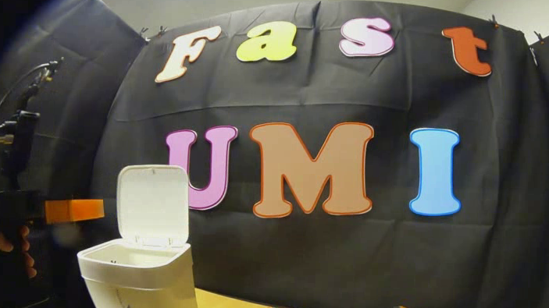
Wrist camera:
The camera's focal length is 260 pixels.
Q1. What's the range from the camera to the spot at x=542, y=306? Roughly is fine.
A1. 34 cm

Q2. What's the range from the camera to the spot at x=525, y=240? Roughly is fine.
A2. 46 cm

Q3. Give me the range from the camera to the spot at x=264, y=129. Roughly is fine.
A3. 77 cm

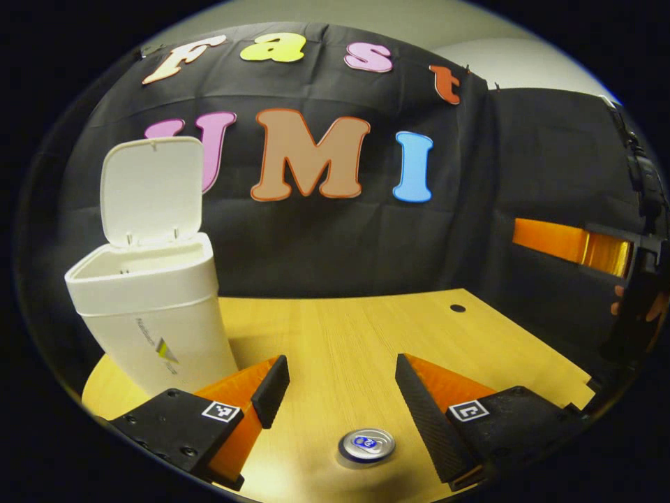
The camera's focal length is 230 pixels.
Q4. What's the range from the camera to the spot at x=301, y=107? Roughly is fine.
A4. 50 cm

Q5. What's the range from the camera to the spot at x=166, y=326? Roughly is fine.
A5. 17 cm

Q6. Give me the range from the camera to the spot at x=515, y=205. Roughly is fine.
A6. 57 cm

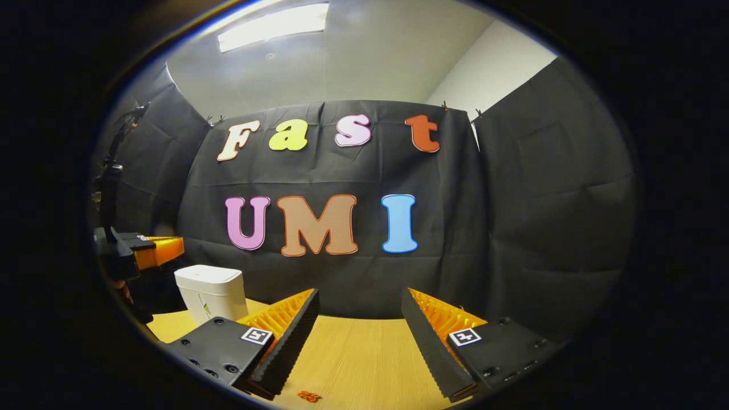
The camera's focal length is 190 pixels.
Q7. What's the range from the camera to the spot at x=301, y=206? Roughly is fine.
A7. 79 cm

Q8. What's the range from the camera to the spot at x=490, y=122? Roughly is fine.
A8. 82 cm

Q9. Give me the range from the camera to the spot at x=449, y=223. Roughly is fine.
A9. 79 cm

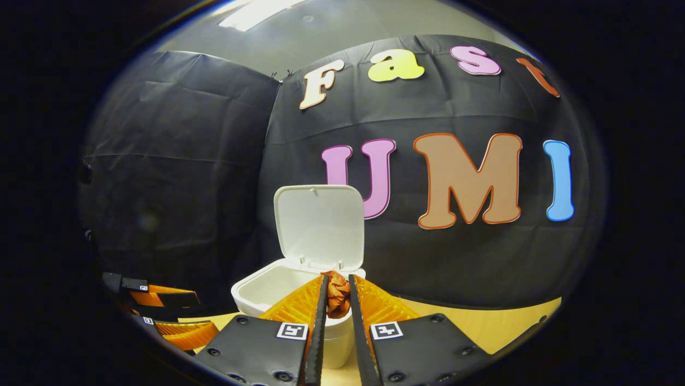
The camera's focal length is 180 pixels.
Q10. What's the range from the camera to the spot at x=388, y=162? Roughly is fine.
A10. 55 cm

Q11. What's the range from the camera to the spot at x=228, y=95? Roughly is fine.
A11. 71 cm

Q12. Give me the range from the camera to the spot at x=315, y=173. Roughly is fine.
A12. 72 cm

